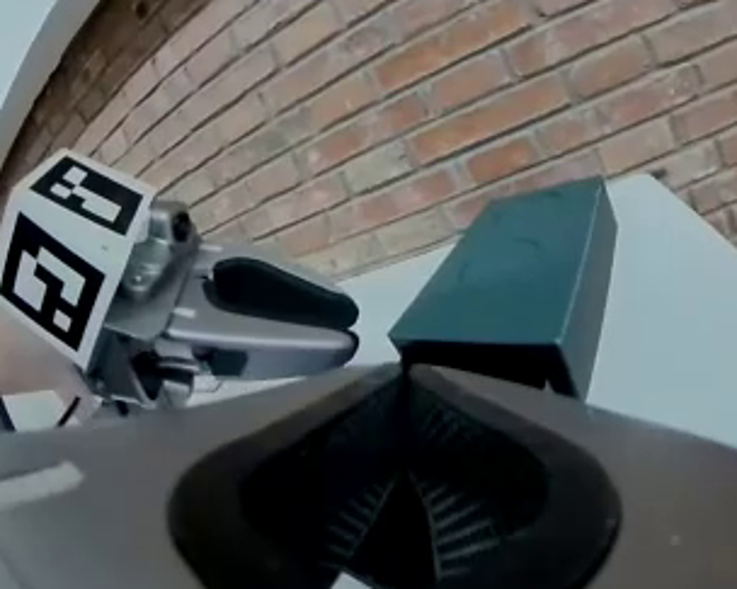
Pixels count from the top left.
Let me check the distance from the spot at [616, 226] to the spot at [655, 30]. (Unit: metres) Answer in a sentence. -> The vector from the spot at [616, 226] to the spot at [655, 30] has a length of 0.273m.
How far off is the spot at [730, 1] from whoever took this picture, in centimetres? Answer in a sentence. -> From the lens, the spot at [730, 1] is about 23.6cm away.
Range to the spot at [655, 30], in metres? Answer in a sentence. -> Relative to the camera, the spot at [655, 30] sits at a depth of 0.301m.
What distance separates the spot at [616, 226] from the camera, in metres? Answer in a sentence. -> The distance from the camera to the spot at [616, 226] is 0.359m.
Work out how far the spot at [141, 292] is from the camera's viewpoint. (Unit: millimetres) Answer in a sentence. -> In this image, the depth of the spot at [141, 292] is roughly 173mm.
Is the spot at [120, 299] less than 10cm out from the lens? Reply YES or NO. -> NO
